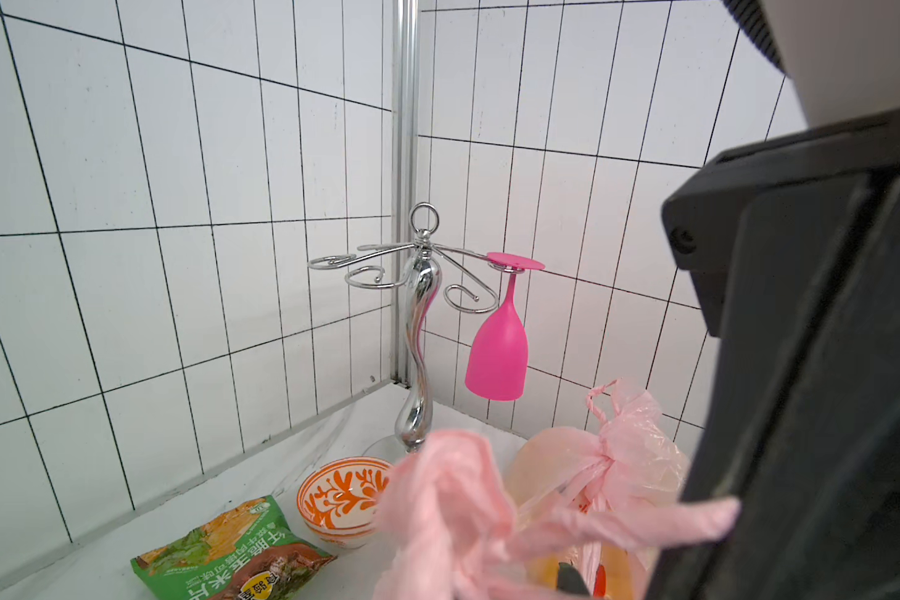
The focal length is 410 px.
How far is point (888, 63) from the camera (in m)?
0.071
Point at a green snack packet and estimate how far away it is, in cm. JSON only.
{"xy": [233, 575], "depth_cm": 39.2}
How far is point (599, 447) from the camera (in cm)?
37.3
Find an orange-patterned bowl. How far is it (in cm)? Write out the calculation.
Pixel: (344, 497)
Edges: (327, 541), (350, 458)
Span in the image = sqrt((350 - 327)**2 + (541 - 458)**2) = 86 px
Physical span ~ 10.2 cm
Depth = focal length * physical span / span in the image = 410 * 10.2 / 86 = 48.6 cm
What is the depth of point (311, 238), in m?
0.622
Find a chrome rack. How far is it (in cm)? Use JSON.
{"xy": [419, 312], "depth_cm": 48.6}
